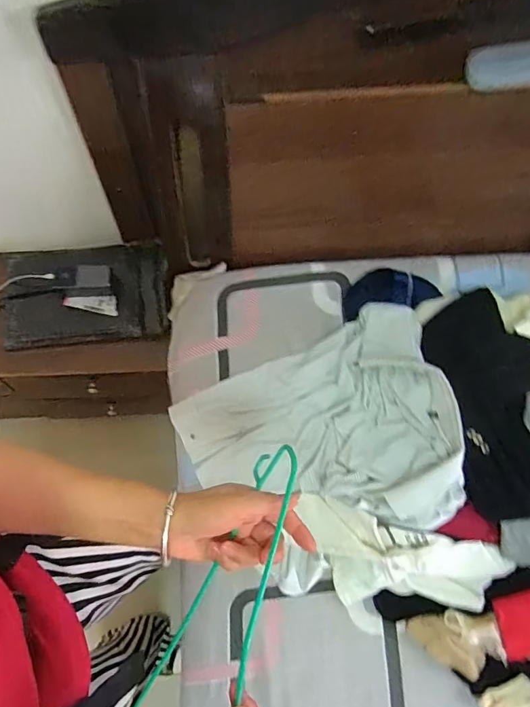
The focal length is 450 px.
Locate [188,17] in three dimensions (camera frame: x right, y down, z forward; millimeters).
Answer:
(-111, -461, 703)

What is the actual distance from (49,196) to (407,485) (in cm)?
93.6

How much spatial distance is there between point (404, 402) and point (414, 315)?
0.190 m

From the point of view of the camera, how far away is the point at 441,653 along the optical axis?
686 millimetres

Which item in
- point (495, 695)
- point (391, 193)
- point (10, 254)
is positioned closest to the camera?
point (495, 695)

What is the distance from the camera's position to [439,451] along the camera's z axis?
736 mm

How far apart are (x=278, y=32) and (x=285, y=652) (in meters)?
0.978

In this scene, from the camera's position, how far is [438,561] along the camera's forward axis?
2.286 ft

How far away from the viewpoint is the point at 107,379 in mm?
1066

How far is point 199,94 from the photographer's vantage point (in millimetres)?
792

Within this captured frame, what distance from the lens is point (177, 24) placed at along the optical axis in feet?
2.317

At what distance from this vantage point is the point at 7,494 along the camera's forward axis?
339 mm

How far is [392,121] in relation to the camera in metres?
0.840

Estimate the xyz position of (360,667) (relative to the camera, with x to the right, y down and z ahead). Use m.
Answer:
(0.158, 0.523, 0.689)

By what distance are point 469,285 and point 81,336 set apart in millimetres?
847

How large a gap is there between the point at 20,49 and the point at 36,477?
0.728 meters

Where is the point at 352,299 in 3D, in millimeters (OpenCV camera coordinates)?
(179, -101, 979)

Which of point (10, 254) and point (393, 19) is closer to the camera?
point (393, 19)

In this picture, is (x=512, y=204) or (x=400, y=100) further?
(x=512, y=204)

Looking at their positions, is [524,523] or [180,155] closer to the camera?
[524,523]

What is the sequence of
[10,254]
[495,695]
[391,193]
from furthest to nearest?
[10,254]
[391,193]
[495,695]

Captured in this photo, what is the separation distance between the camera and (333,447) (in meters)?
0.816

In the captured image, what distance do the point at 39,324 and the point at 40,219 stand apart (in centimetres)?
23.9
